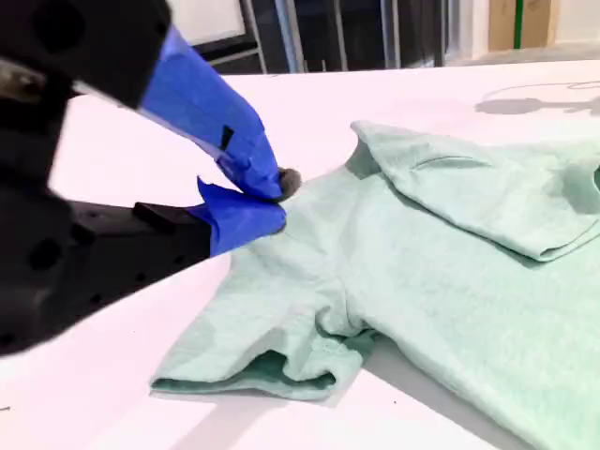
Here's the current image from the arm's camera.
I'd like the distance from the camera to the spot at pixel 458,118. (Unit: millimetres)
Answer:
320
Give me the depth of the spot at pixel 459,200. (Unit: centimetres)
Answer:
19.6
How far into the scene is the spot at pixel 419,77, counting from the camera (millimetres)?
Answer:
491
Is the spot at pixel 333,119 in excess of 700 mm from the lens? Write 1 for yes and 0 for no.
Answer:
0
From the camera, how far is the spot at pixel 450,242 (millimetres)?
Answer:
171
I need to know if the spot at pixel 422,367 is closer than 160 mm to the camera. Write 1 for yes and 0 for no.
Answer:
1
